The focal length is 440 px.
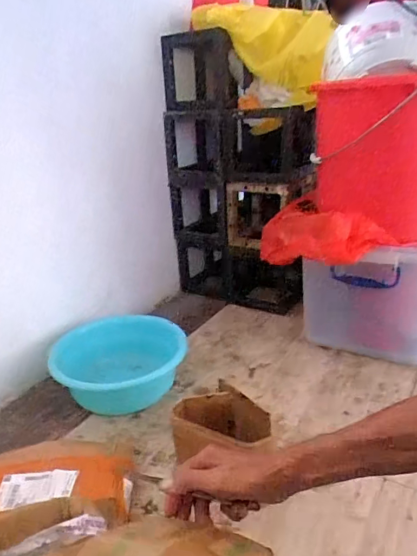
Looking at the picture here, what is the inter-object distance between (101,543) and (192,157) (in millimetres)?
1230

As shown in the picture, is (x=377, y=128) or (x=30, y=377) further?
(x=30, y=377)

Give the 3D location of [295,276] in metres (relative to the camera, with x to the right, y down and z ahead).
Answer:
(0.286, -0.003, 1.437)

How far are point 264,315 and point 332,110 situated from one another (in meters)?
0.63

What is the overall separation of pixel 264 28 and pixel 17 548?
1.27 meters

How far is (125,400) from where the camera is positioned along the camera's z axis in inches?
36.11

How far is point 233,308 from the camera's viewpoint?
1.39 meters

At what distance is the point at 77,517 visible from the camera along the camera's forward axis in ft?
1.75

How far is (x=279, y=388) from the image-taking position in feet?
3.37

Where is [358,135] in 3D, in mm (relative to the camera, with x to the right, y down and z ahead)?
(299, -284, 891)

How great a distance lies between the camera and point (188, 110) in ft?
4.15

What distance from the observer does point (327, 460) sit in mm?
433

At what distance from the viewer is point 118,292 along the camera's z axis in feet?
4.49

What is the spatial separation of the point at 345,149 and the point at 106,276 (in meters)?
0.78

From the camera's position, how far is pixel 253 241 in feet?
4.47

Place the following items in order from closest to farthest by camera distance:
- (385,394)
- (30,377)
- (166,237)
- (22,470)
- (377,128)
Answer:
(22,470)
(377,128)
(385,394)
(30,377)
(166,237)

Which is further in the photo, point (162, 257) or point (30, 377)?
point (162, 257)

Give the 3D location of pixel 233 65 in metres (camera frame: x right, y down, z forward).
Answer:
(0.075, -0.640, 1.338)

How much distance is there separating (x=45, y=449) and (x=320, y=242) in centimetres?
69.4

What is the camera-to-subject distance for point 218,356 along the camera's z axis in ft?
3.78

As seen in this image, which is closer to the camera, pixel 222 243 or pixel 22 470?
pixel 22 470

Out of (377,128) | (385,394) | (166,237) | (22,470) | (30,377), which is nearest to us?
(22,470)

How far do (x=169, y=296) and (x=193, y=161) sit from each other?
1.484 feet
